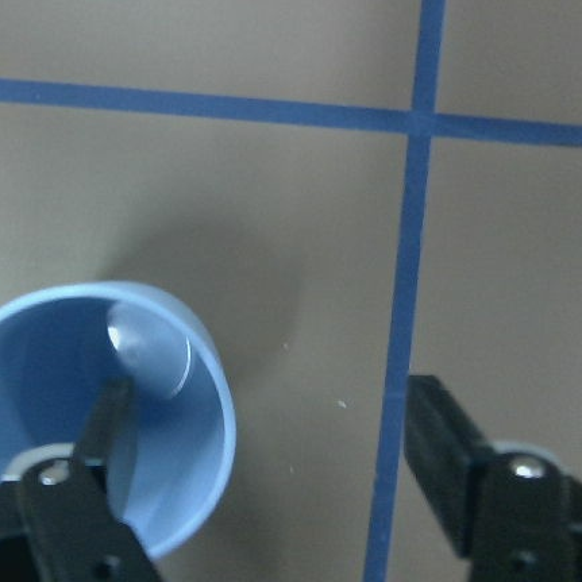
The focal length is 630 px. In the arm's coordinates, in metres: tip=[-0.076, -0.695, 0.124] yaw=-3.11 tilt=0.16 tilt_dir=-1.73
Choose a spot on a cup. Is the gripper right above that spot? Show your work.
Cup: at (23, 378)
Spot straight below the gripper: (251, 338)
Error right in the picture ≈ -0.077 m
Error up in the picture ≈ -0.003 m
Picture right, in the arm's axes = (cos(yaw), sin(yaw)) = (cos(-3.11), sin(-3.11)) = (-1.000, -0.032)
Picture up, in the arm's axes = (-sin(yaw), cos(yaw)) = (0.032, -1.000)
Move = error right × picture right + error up × picture up = -0.077 × (-1.000, -0.032) + (-0.003) × (0.032, -1.000) = (0.077, 0.005) m
Goal = tip + move = (-0.076, -0.695) + (0.077, 0.005) = (0.001, -0.690) m
Length of the move = √(0.077² + 0.005²) = 0.077 m
Lined up (within 0.02 m)? 0.077 ≥ 0.02, so no
